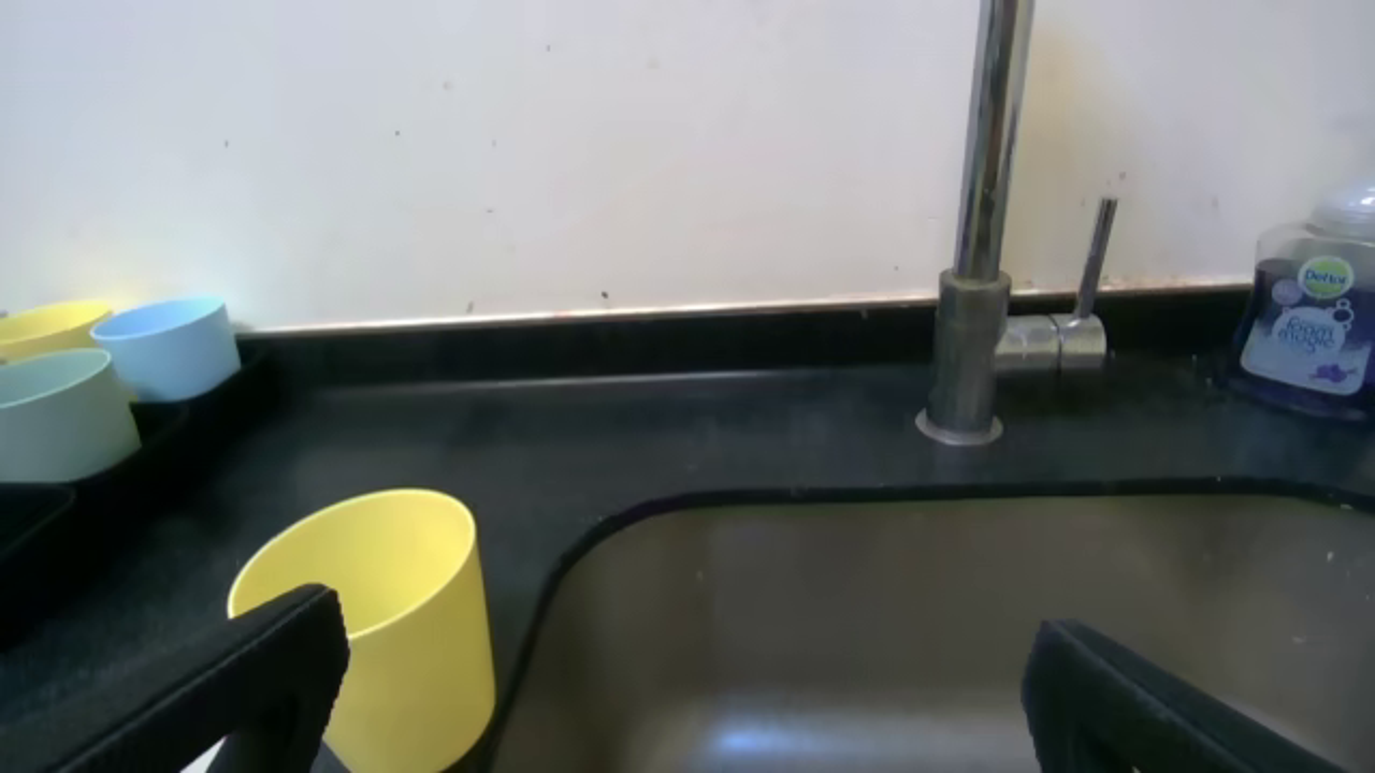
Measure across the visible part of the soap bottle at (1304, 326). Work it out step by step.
True span ≈ 11.1 cm
Edges: (1304, 224), (1304, 411)
Span in pixels = 411 - 224 = 187 px
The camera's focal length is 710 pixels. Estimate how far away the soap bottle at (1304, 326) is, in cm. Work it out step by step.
Depth = focal length · true span / span in pixels = 710 · 11.1 / 187 = 42.1 cm
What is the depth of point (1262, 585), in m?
0.37
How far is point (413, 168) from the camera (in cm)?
46.6
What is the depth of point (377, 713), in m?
0.22
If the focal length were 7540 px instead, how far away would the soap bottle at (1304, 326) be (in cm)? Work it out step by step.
Depth = focal length · true span / span in pixels = 7540 · 11.1 / 187 = 447.6 cm
